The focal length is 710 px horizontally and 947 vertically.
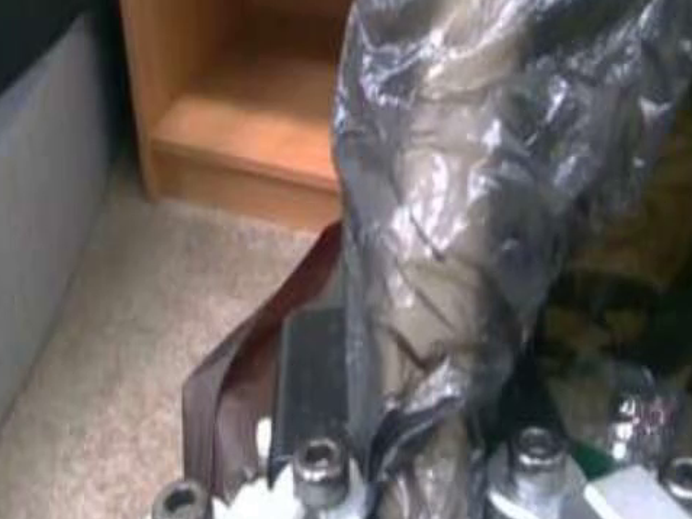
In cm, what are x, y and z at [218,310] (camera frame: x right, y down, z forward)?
(-12.8, 3.8, 70.5)

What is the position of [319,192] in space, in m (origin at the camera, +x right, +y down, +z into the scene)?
(-0.030, -0.057, 0.800)

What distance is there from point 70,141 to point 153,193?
0.20 m

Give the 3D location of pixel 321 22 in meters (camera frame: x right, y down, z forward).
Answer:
(-0.035, -0.250, 0.994)

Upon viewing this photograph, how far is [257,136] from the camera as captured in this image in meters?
0.82

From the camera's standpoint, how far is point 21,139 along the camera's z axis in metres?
0.56

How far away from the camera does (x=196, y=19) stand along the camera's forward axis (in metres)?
0.87

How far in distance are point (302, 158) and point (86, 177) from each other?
0.24 meters

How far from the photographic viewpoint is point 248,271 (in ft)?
2.44

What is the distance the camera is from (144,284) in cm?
72.6

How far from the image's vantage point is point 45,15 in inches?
23.83

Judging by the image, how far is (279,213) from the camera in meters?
0.81

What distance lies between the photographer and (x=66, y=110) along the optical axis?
2.033ft

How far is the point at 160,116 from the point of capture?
0.82 m
